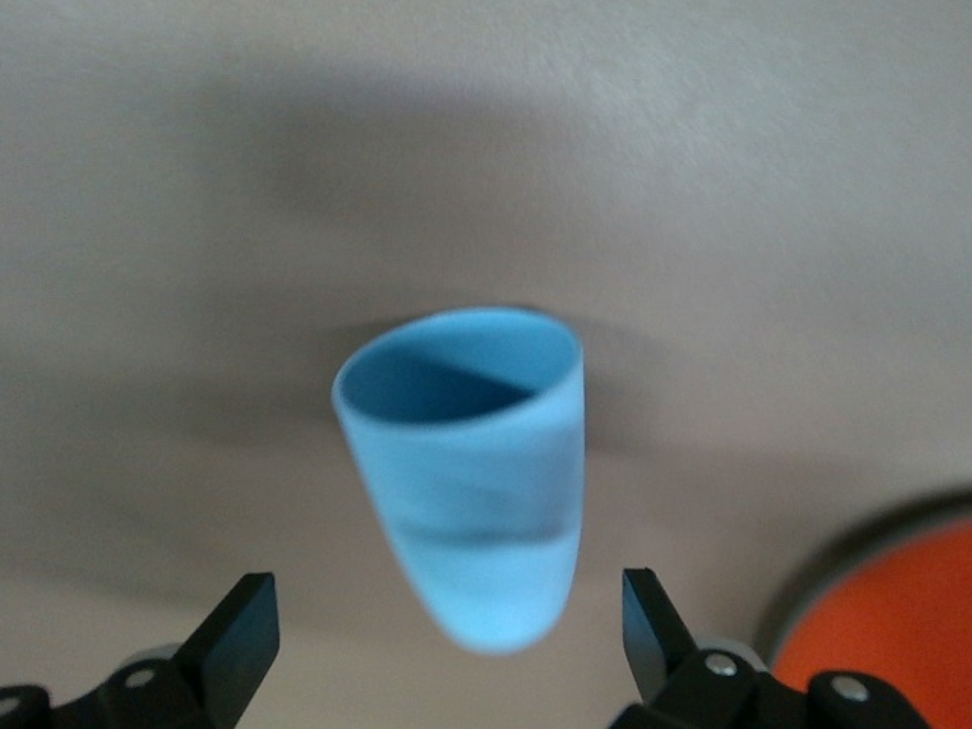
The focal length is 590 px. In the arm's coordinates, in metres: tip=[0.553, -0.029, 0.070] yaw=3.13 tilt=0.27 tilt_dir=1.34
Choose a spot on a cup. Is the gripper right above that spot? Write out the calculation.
Cup: pixel (460, 406)
Spot straight below the gripper: (458, 534)
Offset right in the image ≈ -0.002 m
Offset up in the image ≈ 0.024 m
Image right, in the arm's axes = (cos(yaw), sin(yaw)) = (cos(3.13), sin(3.13)) = (-1.000, 0.012)
Image up, in the arm's axes = (-sin(yaw), cos(yaw)) = (-0.012, -1.000)
Move = offset right × image right + offset up × image up = -0.002 × (-1.000, 0.012) + 0.024 × (-0.012, -1.000) = (0.002, -0.024) m
Target = tip + move = (0.553, -0.029) + (0.002, -0.024) = (0.555, -0.053) m
Distance to move = √(0.002² + (-0.024)²) = 0.024 m
Lined up (within 0.02 m)? 0.024 ≥ 0.02, so no
